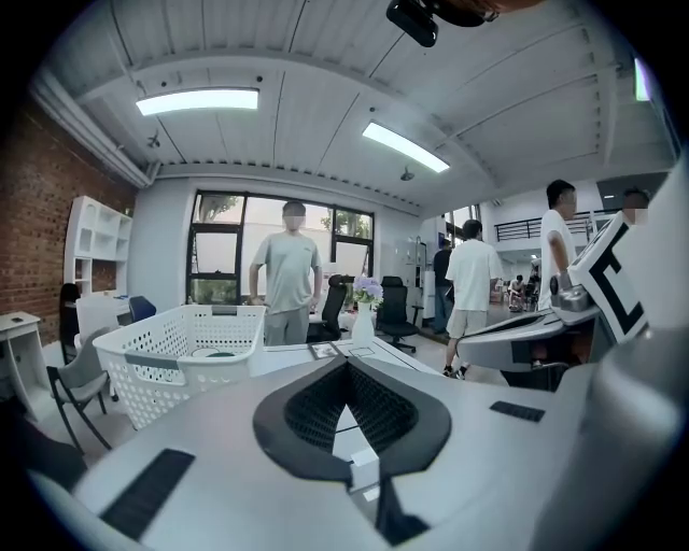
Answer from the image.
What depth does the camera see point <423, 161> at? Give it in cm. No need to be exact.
Around 161 cm.
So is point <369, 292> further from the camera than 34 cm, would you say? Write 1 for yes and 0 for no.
1
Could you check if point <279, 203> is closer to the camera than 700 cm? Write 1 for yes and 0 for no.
1
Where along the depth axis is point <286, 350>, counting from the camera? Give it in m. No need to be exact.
Around 0.63 m.
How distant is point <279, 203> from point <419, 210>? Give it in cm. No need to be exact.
Around 316 cm.
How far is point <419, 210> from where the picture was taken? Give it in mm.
Around 3590 mm.
